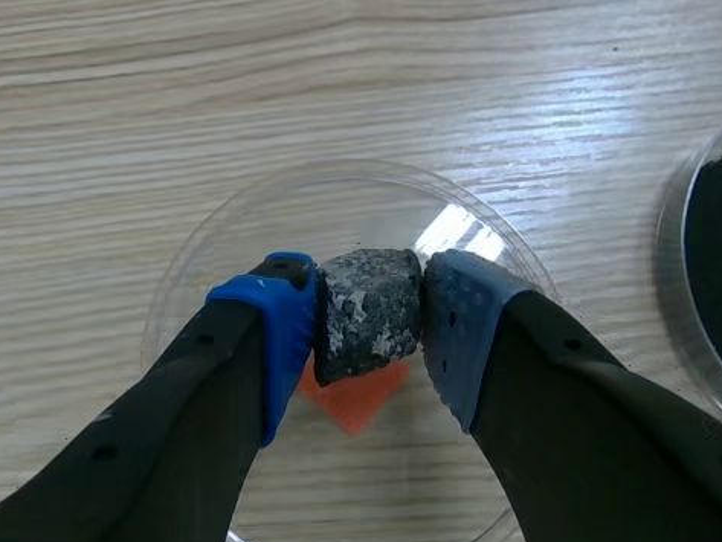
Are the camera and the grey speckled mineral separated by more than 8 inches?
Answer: No
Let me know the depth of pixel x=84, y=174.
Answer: ~5.7 inches
